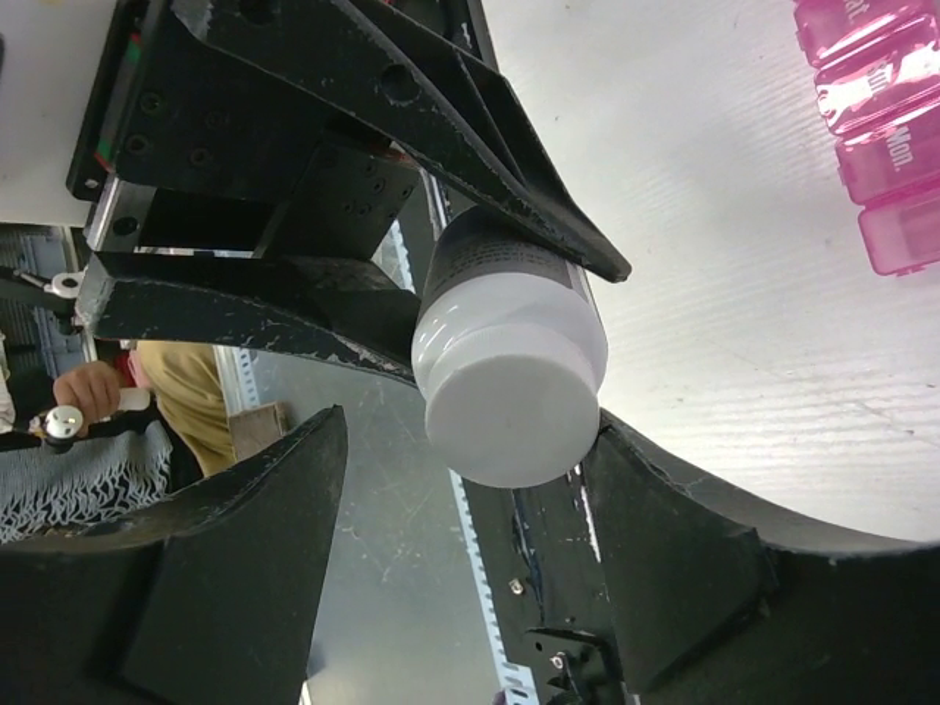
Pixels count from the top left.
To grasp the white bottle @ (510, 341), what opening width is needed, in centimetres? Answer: I'd estimate 4.6 cm.
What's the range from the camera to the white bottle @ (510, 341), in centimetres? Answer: Somewhere near 12.0 cm.
